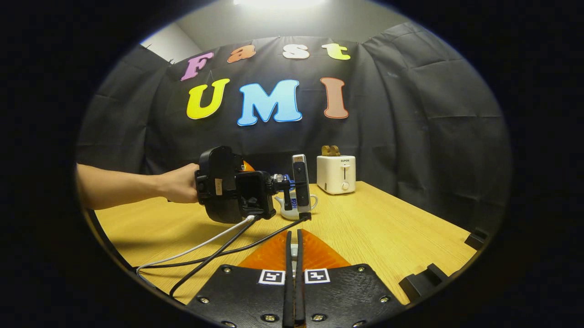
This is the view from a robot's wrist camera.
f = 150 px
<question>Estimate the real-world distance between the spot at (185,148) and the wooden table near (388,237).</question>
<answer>~1028 millimetres.</answer>
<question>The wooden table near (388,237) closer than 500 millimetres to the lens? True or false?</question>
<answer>True.</answer>
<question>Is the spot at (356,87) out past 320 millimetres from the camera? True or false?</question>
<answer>True.</answer>
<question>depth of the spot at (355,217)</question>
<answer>~331 millimetres.</answer>
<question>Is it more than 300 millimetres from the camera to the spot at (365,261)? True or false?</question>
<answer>False.</answer>
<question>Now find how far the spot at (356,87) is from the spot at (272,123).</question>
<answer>~582 millimetres.</answer>
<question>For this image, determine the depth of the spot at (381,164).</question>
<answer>~690 millimetres.</answer>
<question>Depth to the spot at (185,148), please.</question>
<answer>~718 millimetres.</answer>
